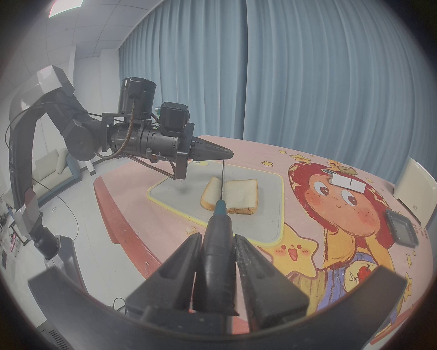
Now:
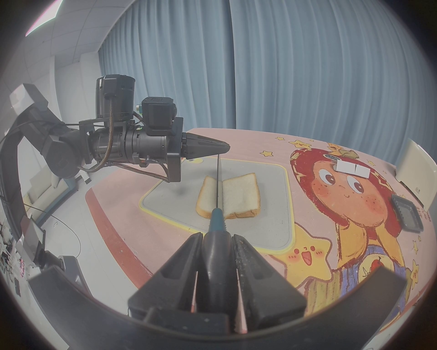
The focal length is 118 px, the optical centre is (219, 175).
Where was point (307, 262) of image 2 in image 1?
[293, 258]
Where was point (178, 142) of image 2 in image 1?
[188, 144]
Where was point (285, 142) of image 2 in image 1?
[286, 155]
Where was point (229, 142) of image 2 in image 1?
[234, 150]
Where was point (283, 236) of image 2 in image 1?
[273, 232]
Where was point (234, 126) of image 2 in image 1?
[241, 136]
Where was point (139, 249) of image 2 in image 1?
[142, 230]
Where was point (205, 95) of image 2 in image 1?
[216, 104]
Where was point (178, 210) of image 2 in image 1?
[182, 202]
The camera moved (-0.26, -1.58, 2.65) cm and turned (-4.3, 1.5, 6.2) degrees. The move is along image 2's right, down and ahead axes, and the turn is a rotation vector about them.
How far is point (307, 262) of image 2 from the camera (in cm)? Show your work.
Same point in image 1: (293, 258)
Lens distortion: too large to triangulate
Depth by eye ≈ 9.5 cm
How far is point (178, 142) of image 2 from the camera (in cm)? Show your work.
Same point in image 1: (188, 144)
Lens distortion: small
With the camera's turn undone = (188, 144) rotated by (4.3, -1.5, -6.2) degrees = (180, 138)
Disparity in y = 138 - 142 = -4 px, too small to triangulate
Depth by eye ≈ 13.7 cm
